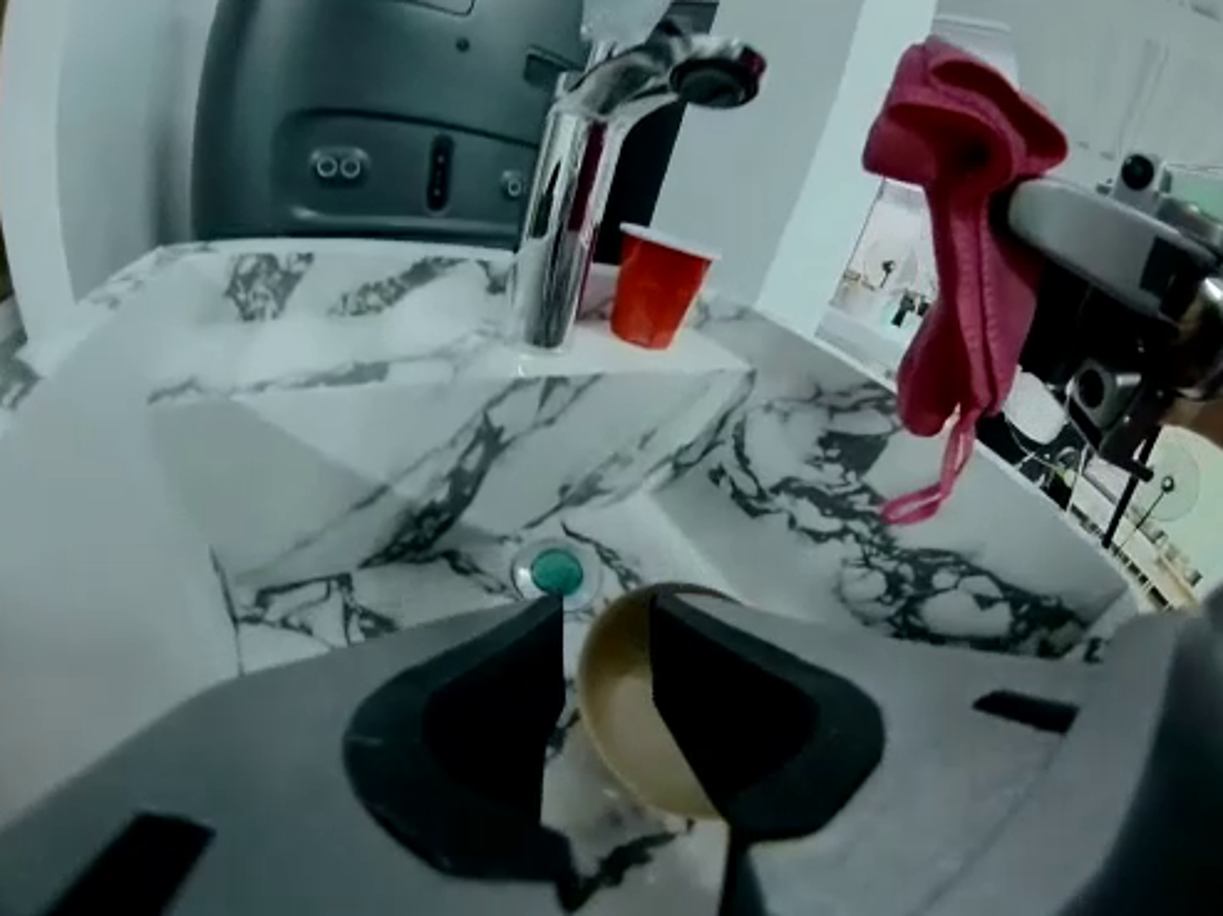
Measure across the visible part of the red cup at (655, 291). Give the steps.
Actual size ≈ 5.5 cm
Endpoints: (615, 277), (690, 305)
Apparent size = √((690 − 615)² + (305 − 277)²) = 80 px
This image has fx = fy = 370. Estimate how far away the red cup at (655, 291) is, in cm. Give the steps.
Depth = focal length × actual size ÷ apparent size = 370 × 5.5 ÷ 80 = 25.4 cm
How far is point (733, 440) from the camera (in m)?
0.353
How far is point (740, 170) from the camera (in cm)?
42.3
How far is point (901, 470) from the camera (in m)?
0.229
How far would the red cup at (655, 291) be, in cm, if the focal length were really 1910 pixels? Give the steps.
Depth = focal length × actual size ÷ apparent size = 1910 × 5.5 ÷ 80 = 131.3 cm
